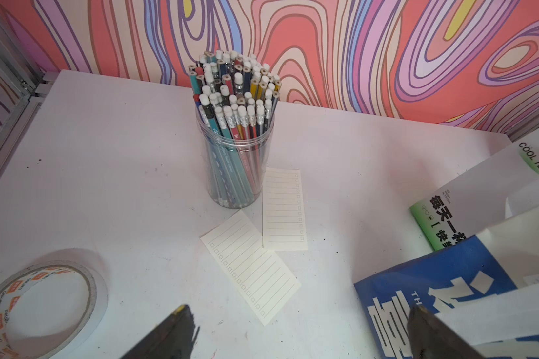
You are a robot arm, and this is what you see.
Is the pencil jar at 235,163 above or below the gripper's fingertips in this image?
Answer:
above
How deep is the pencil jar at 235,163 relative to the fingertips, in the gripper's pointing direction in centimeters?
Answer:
around 17.9 centimetres
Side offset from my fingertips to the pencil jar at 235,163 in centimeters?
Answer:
left: 7.2 centimetres
